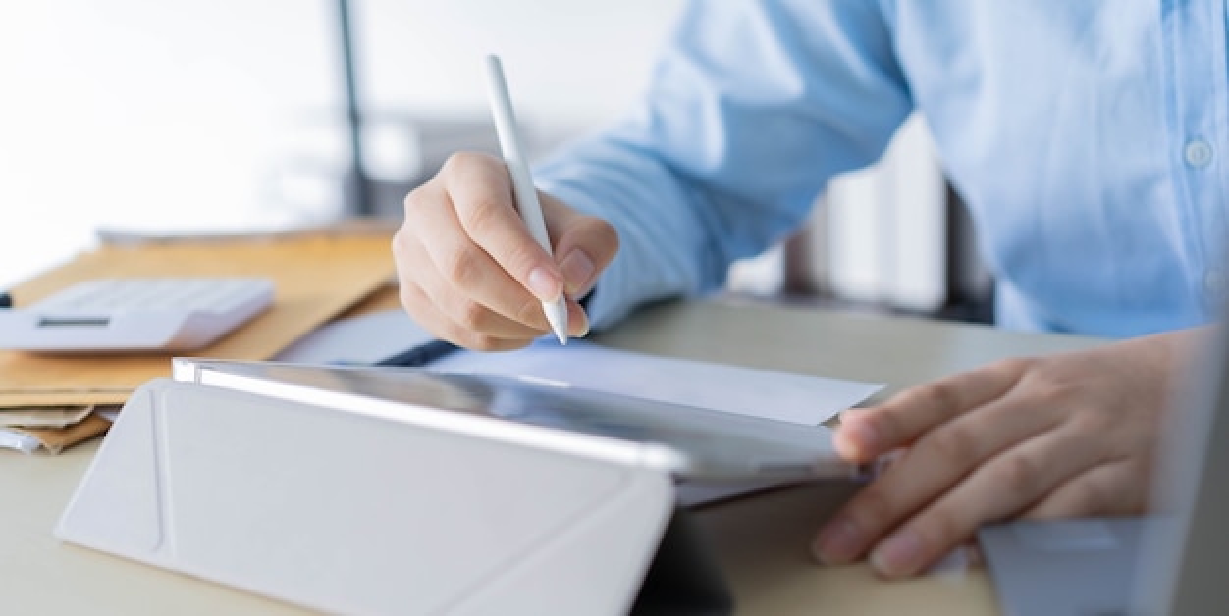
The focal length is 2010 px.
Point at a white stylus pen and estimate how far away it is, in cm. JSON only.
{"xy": [523, 181], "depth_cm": 90.1}
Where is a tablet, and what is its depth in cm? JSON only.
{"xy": [544, 418], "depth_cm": 71.8}
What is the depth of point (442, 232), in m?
0.895
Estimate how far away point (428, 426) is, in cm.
69.1
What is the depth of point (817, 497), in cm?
75.5
